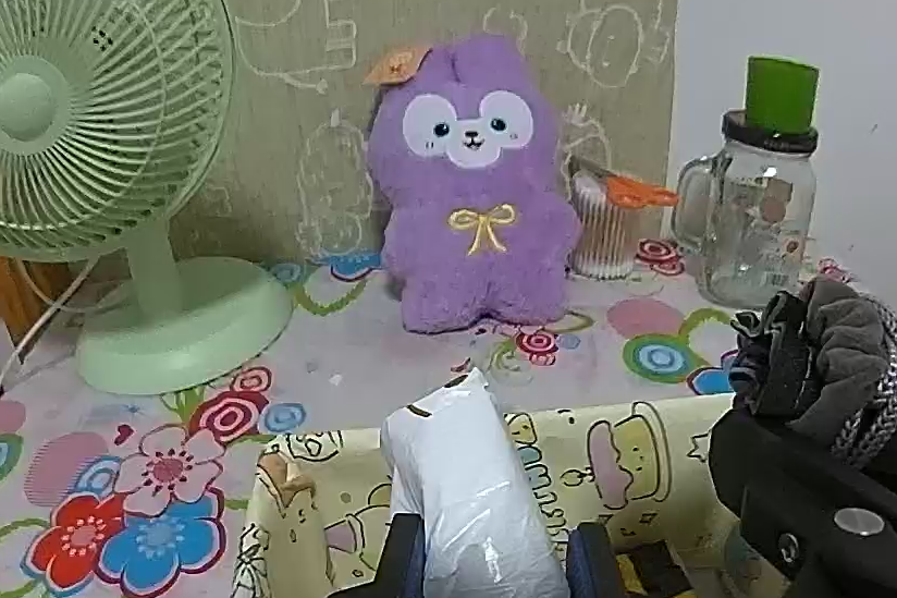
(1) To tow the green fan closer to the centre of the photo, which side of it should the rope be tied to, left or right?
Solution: right
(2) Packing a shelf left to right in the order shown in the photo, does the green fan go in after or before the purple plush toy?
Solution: before
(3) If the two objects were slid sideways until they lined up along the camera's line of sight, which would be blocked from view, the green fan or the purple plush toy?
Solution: the purple plush toy
